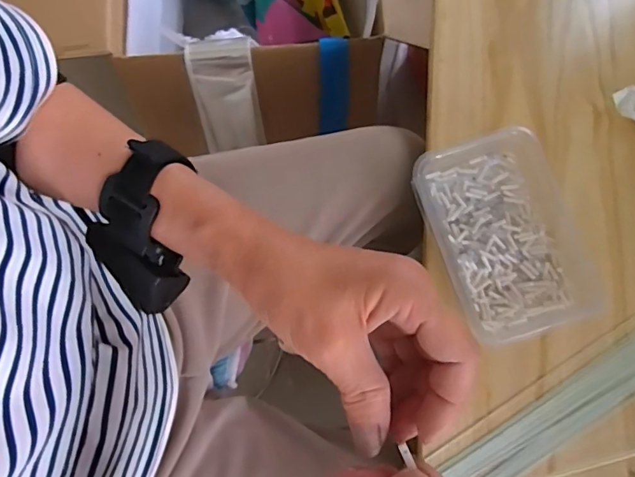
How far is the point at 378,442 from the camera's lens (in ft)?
0.761

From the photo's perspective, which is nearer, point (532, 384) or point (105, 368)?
point (105, 368)

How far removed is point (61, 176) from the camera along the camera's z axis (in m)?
0.282

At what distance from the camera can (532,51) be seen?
0.507 meters

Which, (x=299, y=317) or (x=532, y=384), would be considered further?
(x=532, y=384)

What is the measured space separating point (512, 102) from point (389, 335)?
13.28 inches

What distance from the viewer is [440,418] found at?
0.222m

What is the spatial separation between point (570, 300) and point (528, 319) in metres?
0.040

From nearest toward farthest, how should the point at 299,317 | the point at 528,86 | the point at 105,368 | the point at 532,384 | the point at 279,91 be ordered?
the point at 299,317, the point at 105,368, the point at 532,384, the point at 528,86, the point at 279,91

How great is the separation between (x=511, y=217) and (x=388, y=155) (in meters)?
0.144

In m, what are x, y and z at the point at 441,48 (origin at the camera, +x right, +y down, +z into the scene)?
(0.130, -0.198, 0.503)

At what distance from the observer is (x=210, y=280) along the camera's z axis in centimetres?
43.8

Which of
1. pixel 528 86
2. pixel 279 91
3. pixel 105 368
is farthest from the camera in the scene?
pixel 279 91

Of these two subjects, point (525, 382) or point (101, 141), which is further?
point (525, 382)

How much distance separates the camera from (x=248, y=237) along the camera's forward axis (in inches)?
9.54

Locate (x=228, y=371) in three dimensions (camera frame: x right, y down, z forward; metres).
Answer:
(-0.097, 0.144, 0.523)

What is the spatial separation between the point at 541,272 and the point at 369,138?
0.222 metres

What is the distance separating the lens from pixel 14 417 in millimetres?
226

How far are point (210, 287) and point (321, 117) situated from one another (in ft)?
1.088

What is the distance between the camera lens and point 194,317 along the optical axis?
43.4cm

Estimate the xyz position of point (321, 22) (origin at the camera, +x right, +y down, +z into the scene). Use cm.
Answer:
(0.7, -39.4, 87.9)

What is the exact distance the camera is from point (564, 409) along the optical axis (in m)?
0.433

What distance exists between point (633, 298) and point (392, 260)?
0.342 metres
